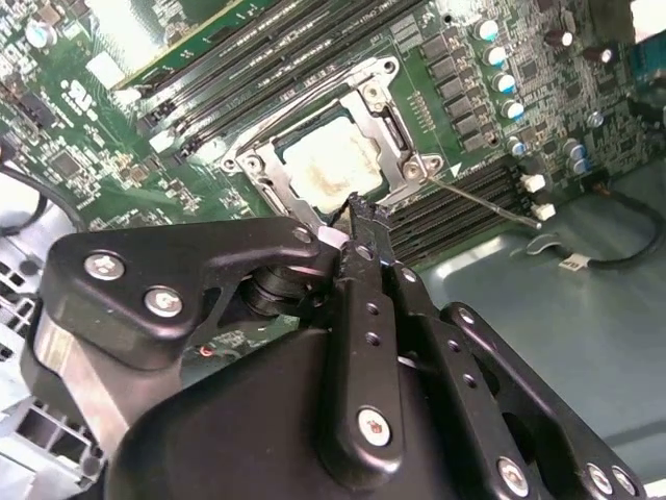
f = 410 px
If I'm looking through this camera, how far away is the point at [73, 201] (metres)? Looks like 0.227 metres.
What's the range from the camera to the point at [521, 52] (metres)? Roughly 0.193 metres from the viewpoint.
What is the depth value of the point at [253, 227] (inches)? Looks like 4.1 inches.
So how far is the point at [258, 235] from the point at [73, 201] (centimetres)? Roughly 17.7 centimetres.
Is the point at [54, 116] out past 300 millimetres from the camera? No.
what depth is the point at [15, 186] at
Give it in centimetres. The camera is 23.4 centimetres from the point at [15, 186].
